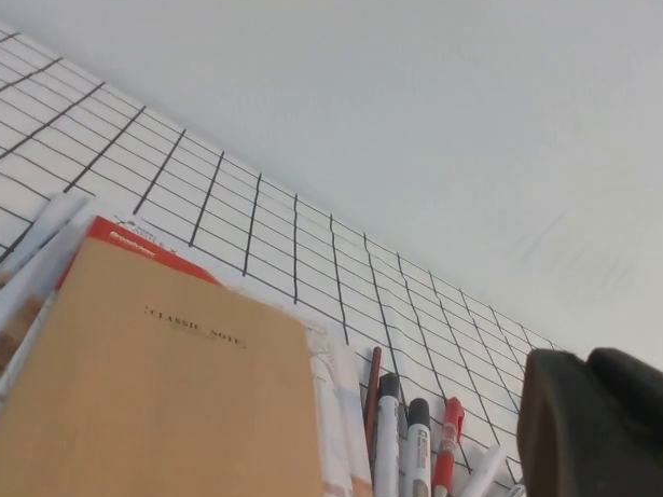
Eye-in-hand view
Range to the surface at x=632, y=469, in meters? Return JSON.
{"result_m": 0.074}
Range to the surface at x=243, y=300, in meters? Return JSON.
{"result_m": 0.400}
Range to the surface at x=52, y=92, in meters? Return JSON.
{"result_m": 0.611}
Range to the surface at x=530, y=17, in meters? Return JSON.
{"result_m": 0.675}
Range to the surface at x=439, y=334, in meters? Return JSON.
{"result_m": 0.649}
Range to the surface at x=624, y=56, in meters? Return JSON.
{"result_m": 0.691}
